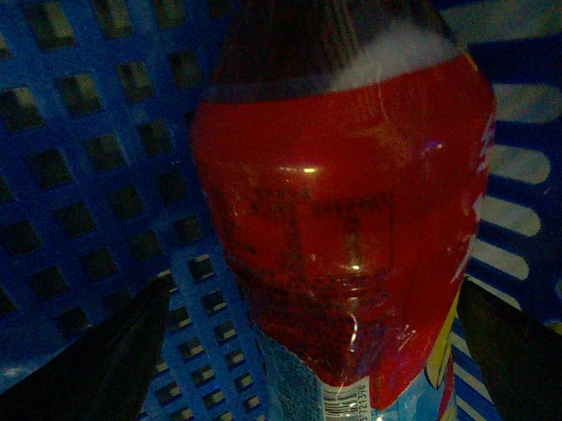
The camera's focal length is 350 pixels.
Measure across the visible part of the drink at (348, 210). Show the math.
Physical size ≈ 5.5 cm
Edge pixels: (211, 210), (479, 210)
Size in the image = 479 - 211 = 268 px
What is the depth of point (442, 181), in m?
0.06
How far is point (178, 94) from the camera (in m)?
0.09
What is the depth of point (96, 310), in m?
0.10
